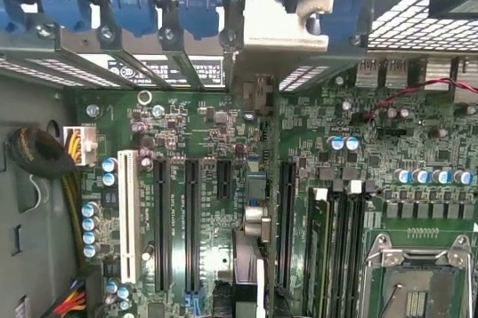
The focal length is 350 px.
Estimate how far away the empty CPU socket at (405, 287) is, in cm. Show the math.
Actual size ≈ 7.5 cm
Edge pixels: (364, 285), (469, 291)
Apparent size = sqrt((469 - 364)^2 + (291 - 285)^2) = 105 px
Distance from the camera = focal length * actual size / apparent size = 350 * 7.5 / 105 = 25.0 cm
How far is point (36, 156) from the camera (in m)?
0.166
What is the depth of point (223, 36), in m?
0.114
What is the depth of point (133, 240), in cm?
22.3
